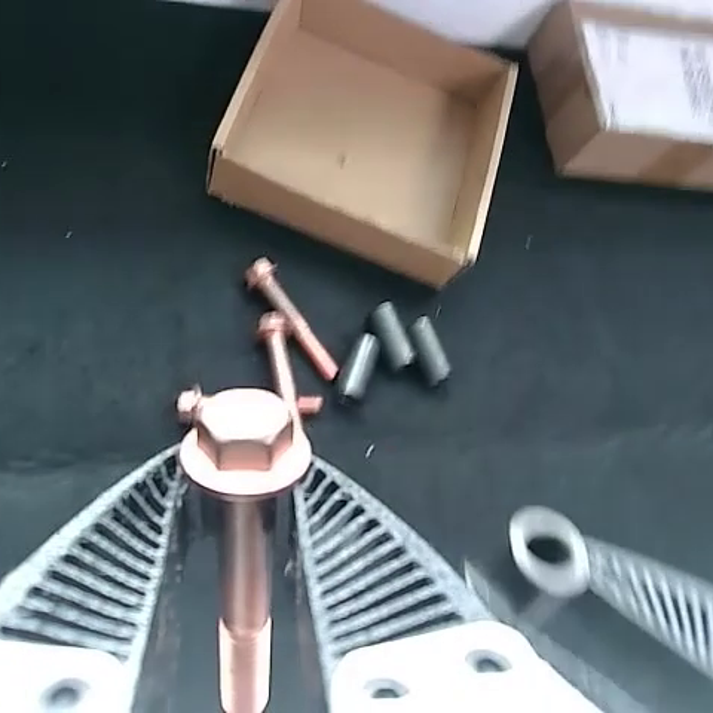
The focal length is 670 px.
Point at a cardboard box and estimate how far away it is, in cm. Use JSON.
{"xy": [340, 222], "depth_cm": 37.2}
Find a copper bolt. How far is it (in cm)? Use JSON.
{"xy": [244, 440], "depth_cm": 11.5}
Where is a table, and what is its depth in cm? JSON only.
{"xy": [15, 223], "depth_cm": 34.3}
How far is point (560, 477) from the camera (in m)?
0.381
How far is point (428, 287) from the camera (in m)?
0.398
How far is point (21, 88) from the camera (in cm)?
37.1
